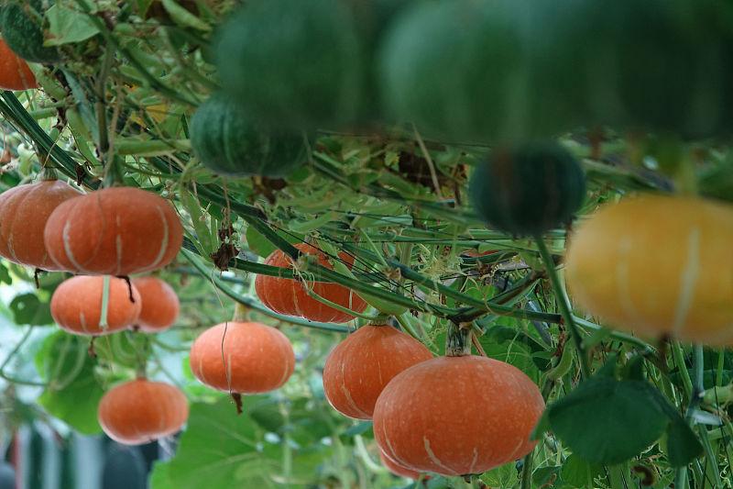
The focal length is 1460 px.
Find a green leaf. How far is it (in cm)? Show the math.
Position in the image: (608, 419)
Edges: (550, 422), (666, 416)
Span in pixels = √((666 − 550)² + (422 − 416)²) = 116 px
Real span ≈ 13.8 cm
Depth = focal length × real span / span in pixels = 1460 × 13.8 / 116 = 173.7 cm
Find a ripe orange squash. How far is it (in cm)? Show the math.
Position in the image: (456, 416)
Edges: (374, 425), (542, 406)
Span in pixels = √((542 − 374)² + (425 − 406)²) = 169 px
Real span ≈ 23.7 cm
Depth = focal length × real span / span in pixels = 1460 × 23.7 / 169 = 204.7 cm
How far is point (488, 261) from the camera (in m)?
2.47
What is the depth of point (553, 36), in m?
1.22
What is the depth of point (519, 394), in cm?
206.3
